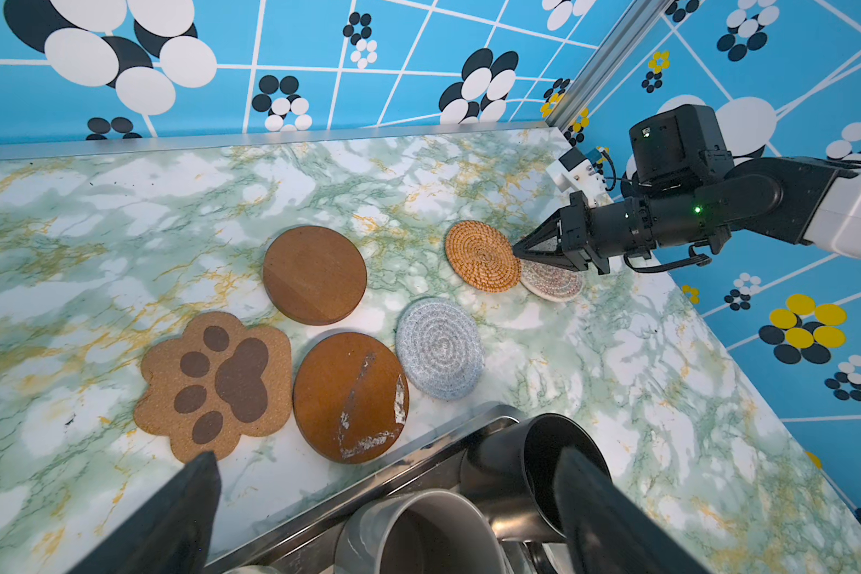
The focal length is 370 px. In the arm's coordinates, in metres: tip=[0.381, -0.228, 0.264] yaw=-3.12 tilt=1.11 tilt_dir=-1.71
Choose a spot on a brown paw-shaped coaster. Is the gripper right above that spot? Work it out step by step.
Brown paw-shaped coaster: pixel (215, 379)
Spot straight below the gripper: (282, 517)
Error right in the image ≈ -0.070 m
Error up in the image ≈ 0.092 m
Image right, in the arm's axes = (cos(yaw), sin(yaw)) = (cos(-3.12), sin(-3.12)) = (-1.000, -0.022)
Image up, in the arm's axes = (-sin(yaw), cos(yaw)) = (0.022, -1.000)
Move = error right × image right + error up × image up = -0.070 × (-1.000, -0.022) + 0.092 × (0.022, -1.000) = (0.072, -0.090) m
Goal = tip + move = (0.381, -0.228) + (0.072, -0.090) = (0.453, -0.318) m
Distance to move = √(0.072² + (-0.090)²) = 0.115 m
Lined up (within 0.02 m)? 0.115 ≥ 0.02, so no
